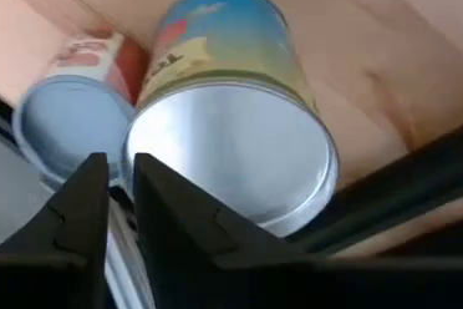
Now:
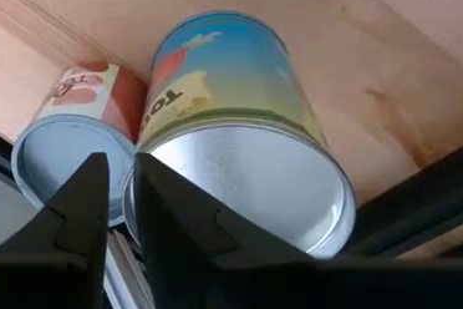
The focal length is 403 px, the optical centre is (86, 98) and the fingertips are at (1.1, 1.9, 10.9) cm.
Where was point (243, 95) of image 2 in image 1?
[240, 58]
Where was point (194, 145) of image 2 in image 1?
[189, 104]
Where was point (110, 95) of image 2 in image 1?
[113, 60]
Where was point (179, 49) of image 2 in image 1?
[183, 18]
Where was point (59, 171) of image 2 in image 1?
[59, 133]
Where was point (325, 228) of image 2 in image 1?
[310, 189]
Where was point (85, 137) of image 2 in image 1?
[86, 100]
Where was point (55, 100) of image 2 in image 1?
[59, 62]
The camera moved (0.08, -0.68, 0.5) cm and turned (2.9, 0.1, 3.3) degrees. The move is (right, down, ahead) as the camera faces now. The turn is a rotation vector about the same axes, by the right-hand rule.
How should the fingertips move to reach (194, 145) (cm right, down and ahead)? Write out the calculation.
In image 1: (189, 104)
Lens distortion: small
Without the rotation = (189, 104) rotated by (-2.9, -0.1, -3.3) degrees = (189, 118)
Shift in y = 118 - 145 = -27 px
Pixels from centre = 118 - 98 = 20 px
Depth = (focal length × move down - pixels from centre × move ahead) / shift = (403 × (-0.68) - 20 × 0.5) / (-27) = (-274.04 - 10) / (-27) = -284.04 / (-27) = 10.5 cm
Right of the camera = (x - centre x) × depth / focal length = (194 - 86) × 10.5 / 403 = 2.8 cm
Down from the camera = (y - centre y) × depth / focal length = (145 - 98) × 10.5 / 403 = 1.2 cm
From the fingertips = (right, down, depth) - fingertips = (2.8, 1.2, 10.5) - (1.1, 1.9, 10.9) = (1.7, -0.7, -0.4) cm
If I closed now, would that point be between the fingertips? yes
